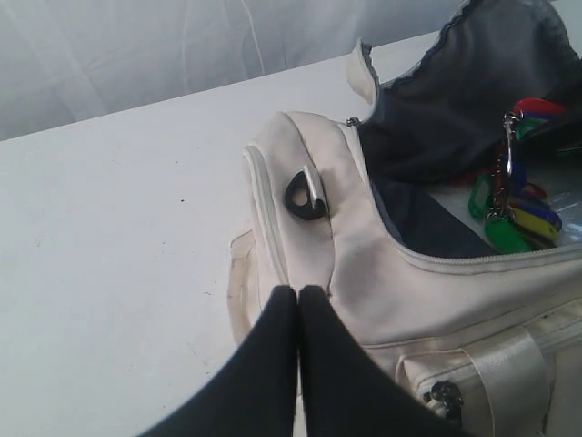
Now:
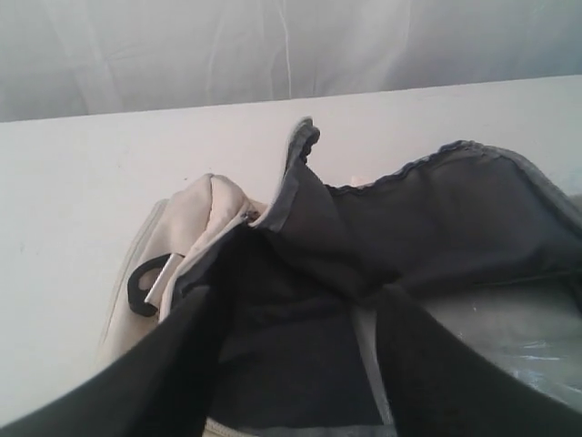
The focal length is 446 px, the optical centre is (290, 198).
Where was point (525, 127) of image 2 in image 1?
hidden
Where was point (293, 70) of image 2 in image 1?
[262, 50]
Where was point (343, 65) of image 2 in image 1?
[308, 36]
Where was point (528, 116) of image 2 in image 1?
hidden
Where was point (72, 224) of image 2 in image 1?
[81, 222]
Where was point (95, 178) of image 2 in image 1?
[95, 179]
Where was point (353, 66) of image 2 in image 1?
[318, 36]
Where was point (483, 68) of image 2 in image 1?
[441, 17]
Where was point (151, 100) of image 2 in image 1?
[134, 102]
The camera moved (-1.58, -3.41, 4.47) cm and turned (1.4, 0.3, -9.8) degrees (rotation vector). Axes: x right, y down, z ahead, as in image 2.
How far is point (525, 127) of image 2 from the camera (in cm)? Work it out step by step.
Match in image 1: hidden, so can't triangulate
Estimated depth ≈ 69.8 cm
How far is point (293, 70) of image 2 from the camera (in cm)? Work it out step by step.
Match in image 1: (262, 50)
Lens distortion: small
With the camera's turn undone = (262, 50) rotated by (-1.4, -0.3, 9.8) degrees = (284, 59)
Shift in y = 59 - 70 = -11 px
Pixels from centre = 59 - 198 = -139 px
Depth = (focal length * move down - pixels from centre * move ahead) / shift = (446 * (-3.41) - (-139) * 4.47) / (-11) = (-1520.86 - (-621.33)) / (-11) = -899.53 / (-11) = 81.8 cm
